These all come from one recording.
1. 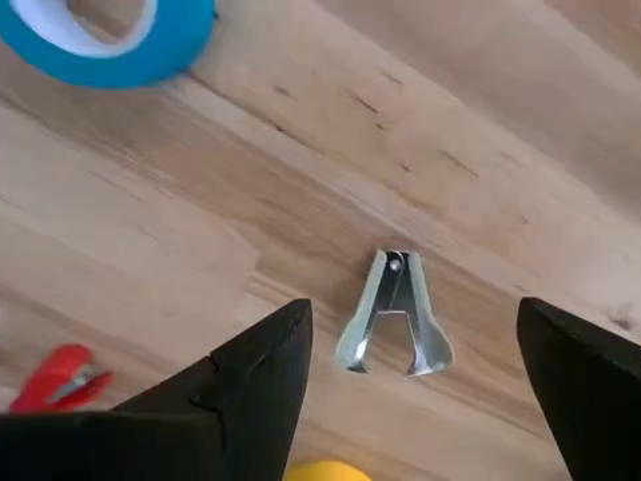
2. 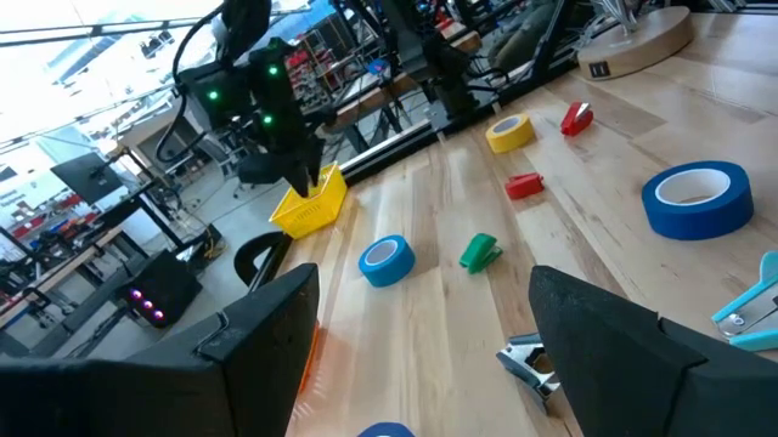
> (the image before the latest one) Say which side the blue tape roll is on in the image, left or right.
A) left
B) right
A)
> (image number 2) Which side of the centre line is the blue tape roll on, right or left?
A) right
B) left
A)
